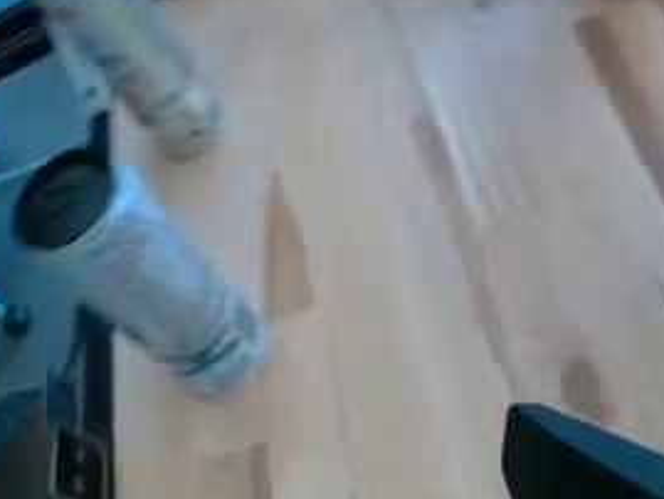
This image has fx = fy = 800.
The surface at <633, 455> from the surface at <294, 45>, distance?
Looks like 0.532 m.
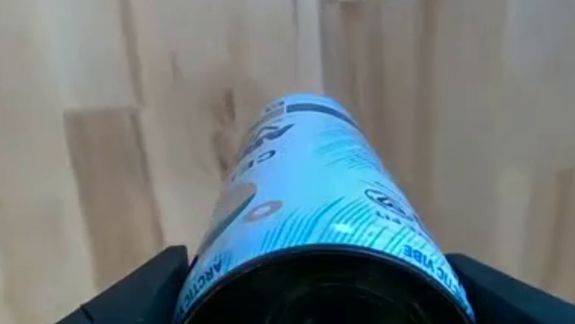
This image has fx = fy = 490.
The surface at <165, 3> from the surface at <141, 239>, distance?
Looks like 0.123 m.
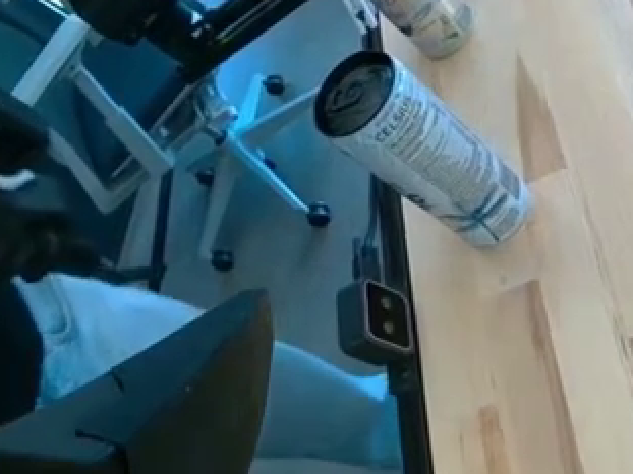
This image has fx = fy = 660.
The surface at <137, 112> from the surface at <625, 428>, distance?
Looks like 1.736 m.
